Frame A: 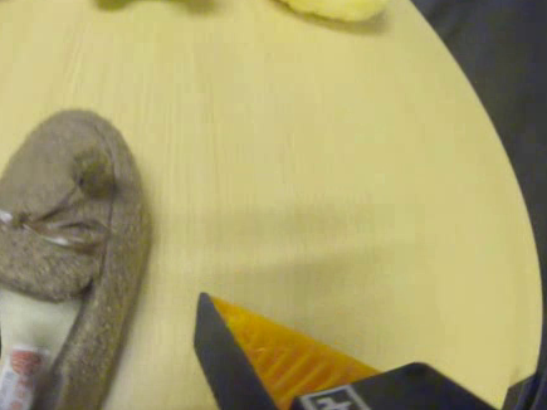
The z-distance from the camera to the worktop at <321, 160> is 0.312 m.
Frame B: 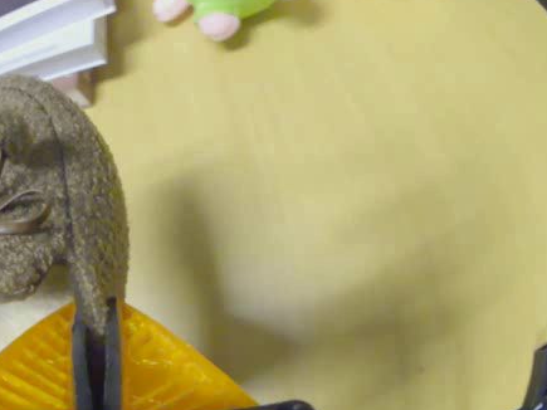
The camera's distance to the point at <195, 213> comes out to 0.354 m.
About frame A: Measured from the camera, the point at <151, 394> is 0.199 m away.
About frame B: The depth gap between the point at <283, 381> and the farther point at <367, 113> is 0.081 m.
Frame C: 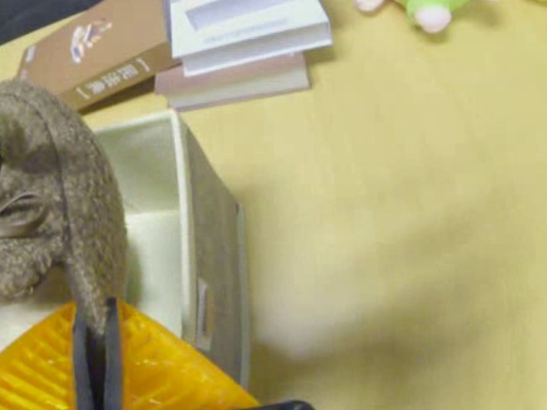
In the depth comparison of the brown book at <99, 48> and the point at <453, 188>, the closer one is the point at <453, 188>.
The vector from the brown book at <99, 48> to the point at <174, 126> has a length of 0.302 m.
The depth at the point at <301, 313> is 0.342 m.
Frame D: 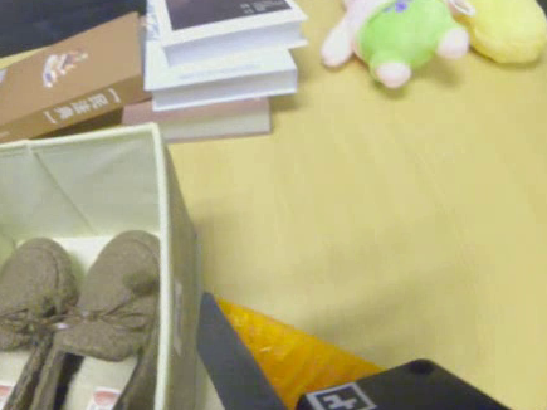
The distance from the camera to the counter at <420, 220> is 0.400 m.
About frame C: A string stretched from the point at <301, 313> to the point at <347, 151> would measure 0.175 m.
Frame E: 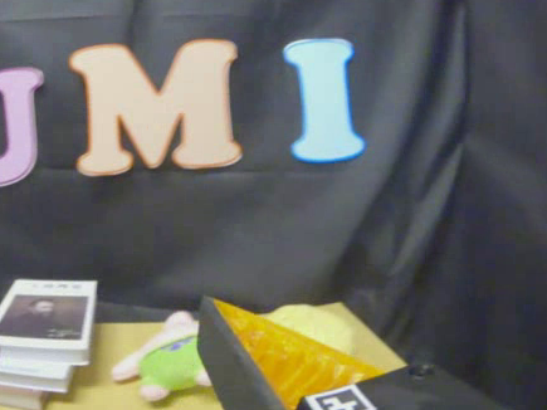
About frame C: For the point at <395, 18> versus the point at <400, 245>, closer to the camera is the point at <400, 245>.
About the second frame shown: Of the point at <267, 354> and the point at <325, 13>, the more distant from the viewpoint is the point at <325, 13>.
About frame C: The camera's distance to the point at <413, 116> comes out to 0.401 m.
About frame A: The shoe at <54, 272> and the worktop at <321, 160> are 0.217 m apart.
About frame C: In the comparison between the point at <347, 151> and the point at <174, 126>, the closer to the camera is the point at <174, 126>.
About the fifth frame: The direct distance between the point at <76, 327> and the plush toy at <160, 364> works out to 0.149 m.
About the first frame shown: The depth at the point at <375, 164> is 0.327 m.
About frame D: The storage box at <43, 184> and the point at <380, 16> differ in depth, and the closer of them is the storage box at <43, 184>.
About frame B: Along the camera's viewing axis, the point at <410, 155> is 0.358 m out.
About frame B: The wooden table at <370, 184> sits 0.351 m from the camera.
